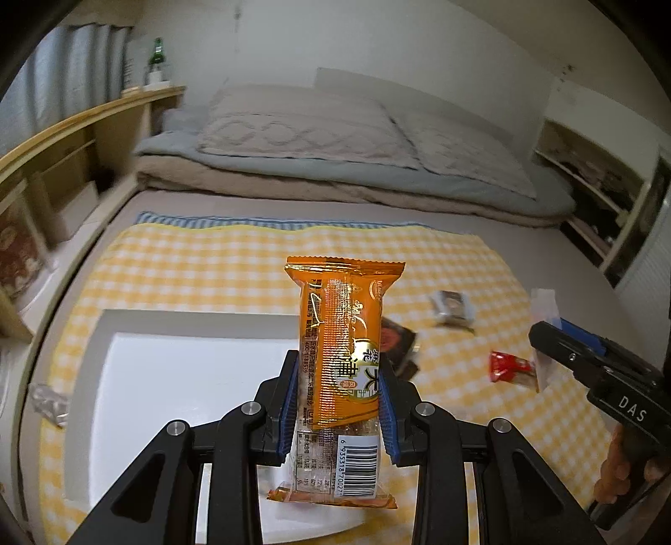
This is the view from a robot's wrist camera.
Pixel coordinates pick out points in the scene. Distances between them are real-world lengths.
> Distance of pixel <455, 147> relative to pixel <276, 509>?
I'd say 114.1 centimetres.
> Distance of pixel <318, 120> relative to pixel <316, 159>?
I'd say 16.9 centimetres.
> Distance of pixel <498, 341> relative to pixel <161, 381>?
I'd say 55.3 centimetres.
> Compute the depth of pixel <318, 120> in camera coordinates.
Maybe 71.4 centimetres.
> Quick one: pixel <161, 381> or pixel <316, 159>, which is farther out from the camera?
I think pixel <316, 159>.
